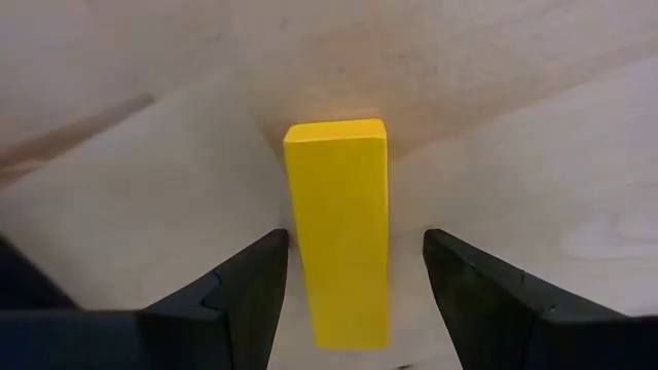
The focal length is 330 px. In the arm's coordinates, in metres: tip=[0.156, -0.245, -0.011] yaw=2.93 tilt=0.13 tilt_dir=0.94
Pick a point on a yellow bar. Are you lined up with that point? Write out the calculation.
Yellow bar: at (337, 231)
Where the gripper would land: (361, 246)
Offset right in the picture ≈ -0.008 m
Offset up in the picture ≈ 0.014 m
Picture right, in the arm's axes = (cos(yaw), sin(yaw)) = (cos(2.93), sin(2.93)) = (-0.978, 0.210)
Picture up, in the arm's axes = (-sin(yaw), cos(yaw)) = (-0.210, -0.978)
Move = offset right × picture right + offset up × picture up = -0.008 × (-0.978, 0.210) + 0.014 × (-0.210, -0.978) = (0.005, -0.015) m
Target = tip + move = (0.156, -0.245) + (0.005, -0.015) = (0.161, -0.260) m
Length of the move = √(0.005² + (-0.015)²) = 0.016 m
Lined up (within 0.02 m)? 0.016 < 0.02, so yes
